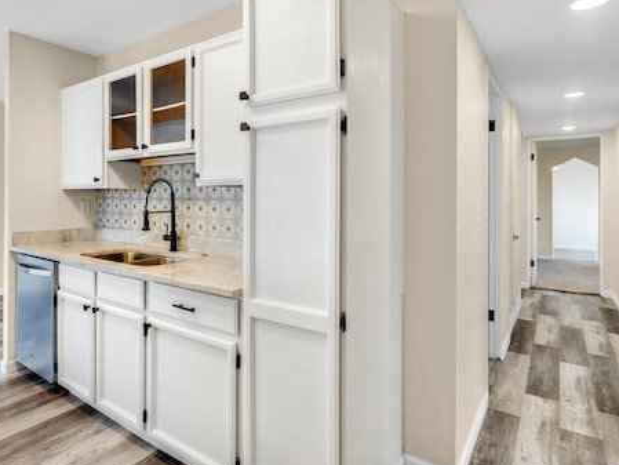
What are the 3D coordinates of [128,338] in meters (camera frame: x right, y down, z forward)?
(-0.95, 0.55, 2.12)

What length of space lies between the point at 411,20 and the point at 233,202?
4.76 feet

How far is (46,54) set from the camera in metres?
3.00

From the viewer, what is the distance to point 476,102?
2228mm

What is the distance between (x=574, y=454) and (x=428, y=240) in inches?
54.9

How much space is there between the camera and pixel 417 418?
1.99 metres

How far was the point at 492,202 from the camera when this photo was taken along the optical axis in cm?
326

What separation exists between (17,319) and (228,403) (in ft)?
6.94

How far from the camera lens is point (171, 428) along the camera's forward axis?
198 cm

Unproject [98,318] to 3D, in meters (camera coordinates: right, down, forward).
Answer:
(-1.19, 0.48, 2.26)

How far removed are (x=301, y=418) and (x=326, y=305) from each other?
448mm

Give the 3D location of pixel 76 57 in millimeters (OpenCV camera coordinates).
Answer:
(-1934, -1452, 3216)

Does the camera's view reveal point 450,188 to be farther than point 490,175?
No

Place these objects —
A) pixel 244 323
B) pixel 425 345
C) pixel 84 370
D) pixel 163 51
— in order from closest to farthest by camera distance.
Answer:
pixel 244 323 < pixel 425 345 < pixel 84 370 < pixel 163 51

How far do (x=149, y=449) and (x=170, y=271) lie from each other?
931mm

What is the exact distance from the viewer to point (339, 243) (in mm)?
1438

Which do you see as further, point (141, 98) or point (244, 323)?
point (141, 98)

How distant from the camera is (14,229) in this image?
2889mm

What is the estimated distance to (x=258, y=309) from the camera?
1.60 m

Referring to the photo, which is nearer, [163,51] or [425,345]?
[425,345]

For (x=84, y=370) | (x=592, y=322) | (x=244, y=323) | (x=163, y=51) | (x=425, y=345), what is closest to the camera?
(x=244, y=323)

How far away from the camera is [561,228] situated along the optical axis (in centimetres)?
1007

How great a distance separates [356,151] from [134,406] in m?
1.74
